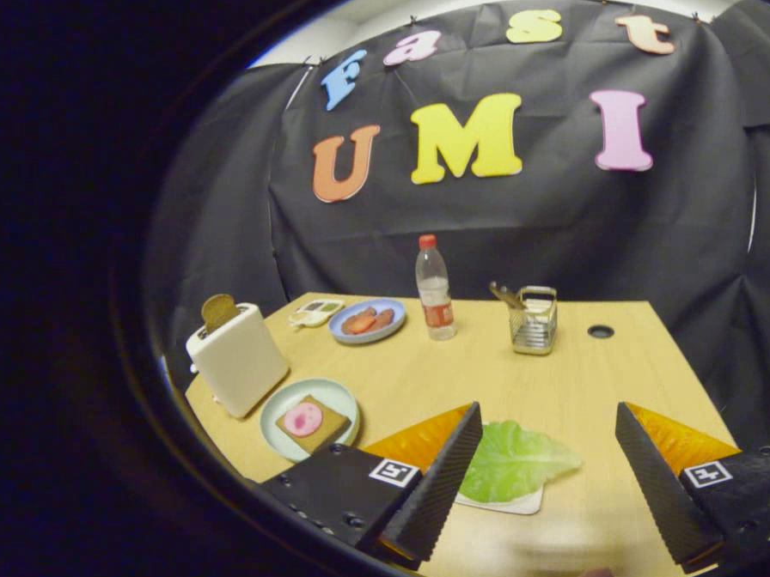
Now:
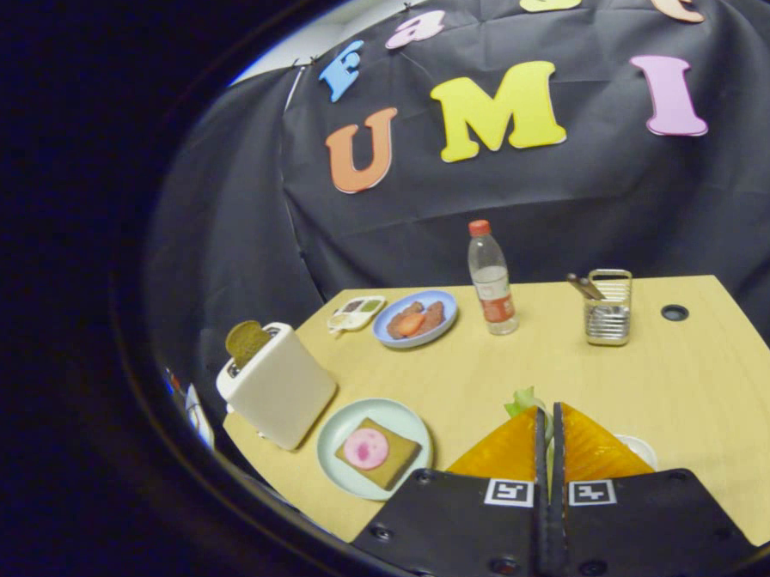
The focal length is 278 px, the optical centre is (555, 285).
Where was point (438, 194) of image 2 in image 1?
[404, 212]
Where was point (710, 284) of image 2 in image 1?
[642, 310]
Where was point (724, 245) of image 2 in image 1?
[665, 278]
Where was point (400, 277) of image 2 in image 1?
[361, 286]
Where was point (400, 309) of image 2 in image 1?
[355, 312]
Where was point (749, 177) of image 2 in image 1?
[693, 210]
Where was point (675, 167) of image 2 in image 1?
[619, 200]
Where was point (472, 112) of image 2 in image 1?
[443, 139]
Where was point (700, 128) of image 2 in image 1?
[646, 162]
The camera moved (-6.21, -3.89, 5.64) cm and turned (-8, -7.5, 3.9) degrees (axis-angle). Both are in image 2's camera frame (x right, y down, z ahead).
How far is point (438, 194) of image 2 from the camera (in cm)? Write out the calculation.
Same point in image 1: (404, 212)
Lens distortion: too large to triangulate
Estimated depth ~ 73.1 cm
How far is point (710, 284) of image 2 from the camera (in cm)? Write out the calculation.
Same point in image 1: (642, 310)
Lens distortion: too large to triangulate
Estimated depth ~ 59.8 cm
